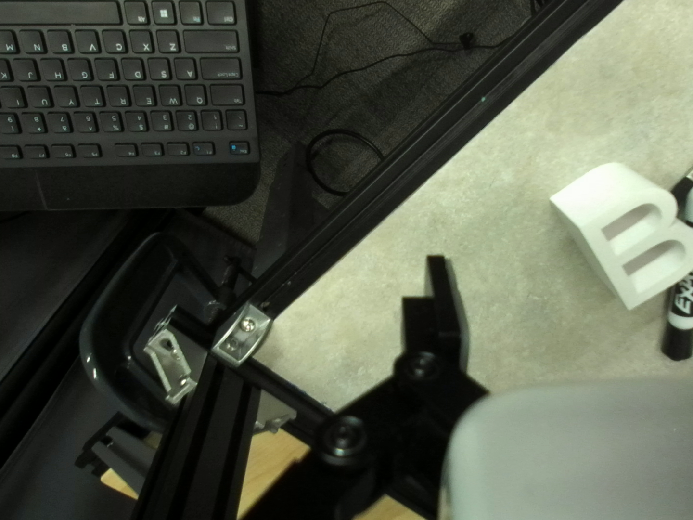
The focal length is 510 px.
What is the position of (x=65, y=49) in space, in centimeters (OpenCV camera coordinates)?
(-20.6, -15.5, 39.3)

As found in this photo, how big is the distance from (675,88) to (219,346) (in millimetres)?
283

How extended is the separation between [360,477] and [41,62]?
16.61 inches

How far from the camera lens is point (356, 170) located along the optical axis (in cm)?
114.9

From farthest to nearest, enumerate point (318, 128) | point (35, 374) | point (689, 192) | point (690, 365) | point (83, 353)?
point (318, 128), point (35, 374), point (690, 365), point (83, 353), point (689, 192)

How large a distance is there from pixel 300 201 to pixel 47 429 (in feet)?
1.676

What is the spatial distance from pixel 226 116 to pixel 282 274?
17.0 cm

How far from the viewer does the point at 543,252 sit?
300 millimetres

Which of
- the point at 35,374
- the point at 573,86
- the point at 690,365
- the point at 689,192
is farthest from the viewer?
the point at 35,374

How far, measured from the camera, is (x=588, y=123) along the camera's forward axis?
264mm

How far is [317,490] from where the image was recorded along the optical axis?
9.1 centimetres

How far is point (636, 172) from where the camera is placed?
261 millimetres

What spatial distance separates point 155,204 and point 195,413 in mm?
248

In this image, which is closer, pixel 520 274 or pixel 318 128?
pixel 520 274

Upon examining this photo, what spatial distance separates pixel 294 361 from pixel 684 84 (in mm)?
269

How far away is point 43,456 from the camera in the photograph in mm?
627

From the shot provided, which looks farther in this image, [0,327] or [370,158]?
[370,158]

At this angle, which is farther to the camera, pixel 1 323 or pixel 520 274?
pixel 1 323

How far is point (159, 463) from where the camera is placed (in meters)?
0.231

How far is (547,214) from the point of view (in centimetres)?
28.8

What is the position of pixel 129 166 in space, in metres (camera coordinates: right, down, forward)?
(-0.178, -0.077, 0.435)

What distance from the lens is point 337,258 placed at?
0.298 m

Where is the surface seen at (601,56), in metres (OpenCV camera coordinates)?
(0.127, -0.101, 0.249)
